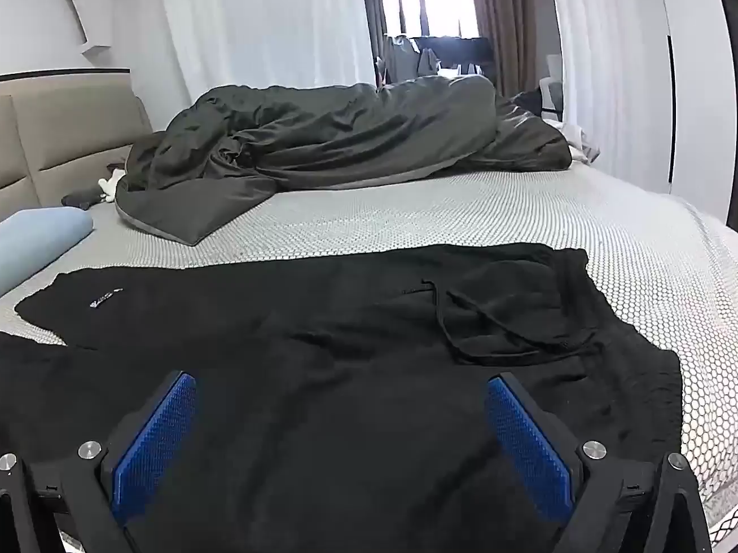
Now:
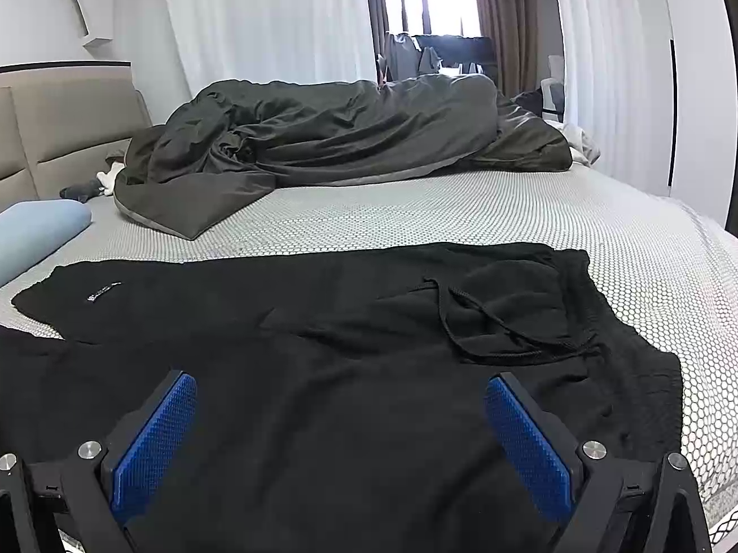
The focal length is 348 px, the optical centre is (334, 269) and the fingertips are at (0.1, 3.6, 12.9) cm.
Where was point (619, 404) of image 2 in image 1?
[617, 402]
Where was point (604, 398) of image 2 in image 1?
[602, 396]
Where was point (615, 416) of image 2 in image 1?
[613, 414]
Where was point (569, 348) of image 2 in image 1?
[567, 348]
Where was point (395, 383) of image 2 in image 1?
[391, 383]
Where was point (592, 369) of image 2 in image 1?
[590, 368]
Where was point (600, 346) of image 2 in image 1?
[598, 345]
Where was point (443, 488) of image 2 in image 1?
[438, 486]
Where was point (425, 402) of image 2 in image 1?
[419, 404]
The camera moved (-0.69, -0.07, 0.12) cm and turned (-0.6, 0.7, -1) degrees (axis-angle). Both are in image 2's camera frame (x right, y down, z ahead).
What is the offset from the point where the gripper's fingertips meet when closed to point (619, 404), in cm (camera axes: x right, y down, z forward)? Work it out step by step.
In image 1: (617, 402)
Lens distortion: too large to triangulate
Estimated depth ≈ 15.0 cm
Right of the camera ≈ 17.9 cm
Down from the camera ≈ 8.4 cm
Offset = (right, down, depth) − fingertips = (17.9, 8.4, 15.0) − (0.1, 3.6, 12.9) = (17.8, 4.8, 2.1) cm
Between the fingers? no
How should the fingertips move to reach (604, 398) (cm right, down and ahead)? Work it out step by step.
In image 1: (602, 396)
Lens distortion: too large to triangulate
Estimated depth ≈ 16.0 cm
Right of the camera ≈ 17.2 cm
Down from the camera ≈ 8.2 cm
Offset = (right, down, depth) − fingertips = (17.2, 8.2, 16.0) − (0.1, 3.6, 12.9) = (17.1, 4.6, 3.1) cm
Between the fingers? no
